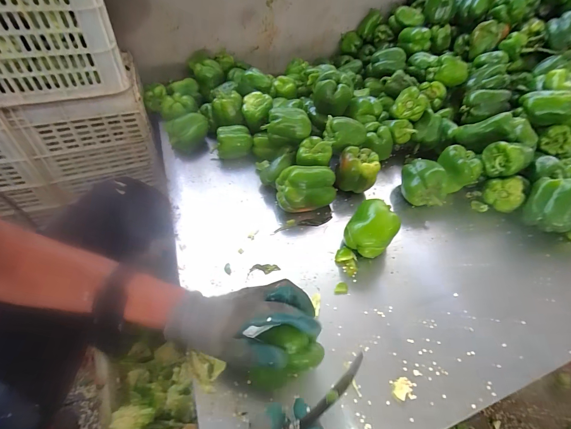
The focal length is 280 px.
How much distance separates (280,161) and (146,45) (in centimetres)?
75.5

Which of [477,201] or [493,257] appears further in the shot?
[477,201]

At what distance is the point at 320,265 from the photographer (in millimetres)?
536

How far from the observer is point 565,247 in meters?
0.605

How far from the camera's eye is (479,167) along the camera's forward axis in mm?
650

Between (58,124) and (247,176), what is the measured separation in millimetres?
475

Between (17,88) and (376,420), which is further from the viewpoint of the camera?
(17,88)

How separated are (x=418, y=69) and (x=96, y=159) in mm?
1017

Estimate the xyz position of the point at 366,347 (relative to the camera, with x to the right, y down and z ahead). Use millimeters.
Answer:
(126, 205, 437)

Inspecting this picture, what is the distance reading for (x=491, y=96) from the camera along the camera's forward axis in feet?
2.617

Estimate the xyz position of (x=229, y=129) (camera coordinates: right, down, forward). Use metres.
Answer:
(-0.139, -0.212, 0.701)

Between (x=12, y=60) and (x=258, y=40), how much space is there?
2.294ft

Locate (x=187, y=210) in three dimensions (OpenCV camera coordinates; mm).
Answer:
(-212, -9, 608)

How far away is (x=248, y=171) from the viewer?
0.707m

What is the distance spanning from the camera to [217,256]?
527 mm

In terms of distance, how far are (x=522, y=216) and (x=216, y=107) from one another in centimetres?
76.1

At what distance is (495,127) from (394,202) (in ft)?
0.970

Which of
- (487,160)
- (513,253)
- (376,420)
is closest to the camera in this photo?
(376,420)

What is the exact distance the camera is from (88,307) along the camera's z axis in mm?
347

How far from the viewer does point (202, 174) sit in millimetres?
683

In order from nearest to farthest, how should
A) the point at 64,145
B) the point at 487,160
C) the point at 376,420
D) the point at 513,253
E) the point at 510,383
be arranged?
1. the point at 376,420
2. the point at 510,383
3. the point at 513,253
4. the point at 487,160
5. the point at 64,145

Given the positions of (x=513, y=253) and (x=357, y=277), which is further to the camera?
(x=513, y=253)

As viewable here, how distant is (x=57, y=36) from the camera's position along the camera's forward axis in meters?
0.571
